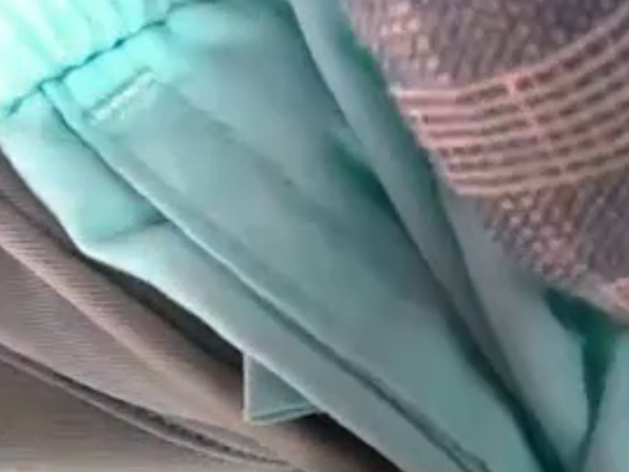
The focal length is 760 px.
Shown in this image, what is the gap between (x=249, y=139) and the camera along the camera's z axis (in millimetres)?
80

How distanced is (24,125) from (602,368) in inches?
2.48

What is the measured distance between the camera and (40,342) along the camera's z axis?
0.315ft

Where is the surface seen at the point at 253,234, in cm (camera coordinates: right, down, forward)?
(-0.6, 0.0, 7.9)

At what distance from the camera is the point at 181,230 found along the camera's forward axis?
8.0 cm

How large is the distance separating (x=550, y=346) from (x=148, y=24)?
0.053m

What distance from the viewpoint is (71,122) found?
0.082 m

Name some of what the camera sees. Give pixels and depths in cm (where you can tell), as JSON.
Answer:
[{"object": "striped cloth", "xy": [545, 143]}, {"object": "turquoise fabric", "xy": [379, 354], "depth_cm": 7.4}]

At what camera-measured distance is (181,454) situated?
3.85 inches

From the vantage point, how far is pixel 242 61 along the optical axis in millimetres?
80

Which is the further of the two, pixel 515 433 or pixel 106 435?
pixel 106 435

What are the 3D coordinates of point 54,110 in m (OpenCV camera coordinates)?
(-0.026, -0.012, 0.083)

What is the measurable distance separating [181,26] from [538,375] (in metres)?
0.051

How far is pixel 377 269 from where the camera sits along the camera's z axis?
76mm

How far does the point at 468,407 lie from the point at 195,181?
3.6 centimetres

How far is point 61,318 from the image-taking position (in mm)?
94
